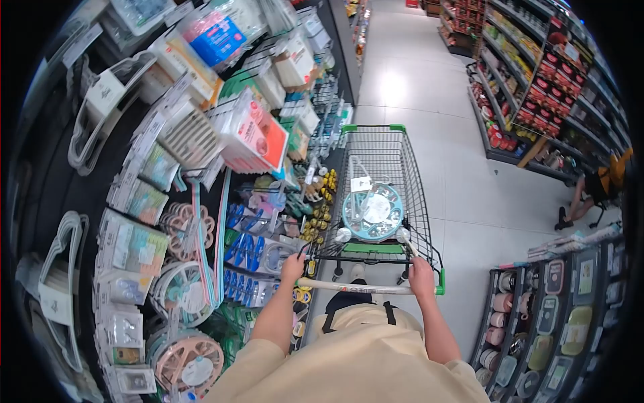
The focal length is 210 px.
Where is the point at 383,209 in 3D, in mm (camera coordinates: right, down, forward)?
(338, 13, 1122)

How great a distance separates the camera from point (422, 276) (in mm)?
528

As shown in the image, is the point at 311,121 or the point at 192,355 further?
the point at 311,121

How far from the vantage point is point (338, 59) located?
142.2cm

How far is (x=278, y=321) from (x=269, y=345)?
0.252 ft

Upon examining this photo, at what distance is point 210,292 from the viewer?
0.650 metres

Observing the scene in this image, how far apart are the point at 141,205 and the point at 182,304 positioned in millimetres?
405

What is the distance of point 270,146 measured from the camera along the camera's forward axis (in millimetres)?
748

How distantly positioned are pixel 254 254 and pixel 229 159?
0.433 metres

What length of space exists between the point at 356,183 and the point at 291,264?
0.704 m

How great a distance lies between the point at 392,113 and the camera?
1.995 metres

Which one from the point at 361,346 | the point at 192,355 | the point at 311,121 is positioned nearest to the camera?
the point at 361,346

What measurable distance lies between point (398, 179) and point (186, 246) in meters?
1.165

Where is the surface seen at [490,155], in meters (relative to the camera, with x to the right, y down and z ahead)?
(1.657, -0.511, 1.495)

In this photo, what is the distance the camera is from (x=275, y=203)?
109.8 cm

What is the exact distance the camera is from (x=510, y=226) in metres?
1.293

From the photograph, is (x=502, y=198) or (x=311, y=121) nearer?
(x=311, y=121)

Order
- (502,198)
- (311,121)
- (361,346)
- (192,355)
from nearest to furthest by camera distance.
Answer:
(361,346), (192,355), (311,121), (502,198)

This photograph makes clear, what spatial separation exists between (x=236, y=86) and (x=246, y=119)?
198 mm

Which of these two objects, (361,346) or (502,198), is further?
(502,198)

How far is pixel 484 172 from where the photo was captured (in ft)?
4.947

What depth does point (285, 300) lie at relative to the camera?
19.50 inches

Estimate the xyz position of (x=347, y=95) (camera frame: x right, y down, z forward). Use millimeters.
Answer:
(235, -1077, 1769)
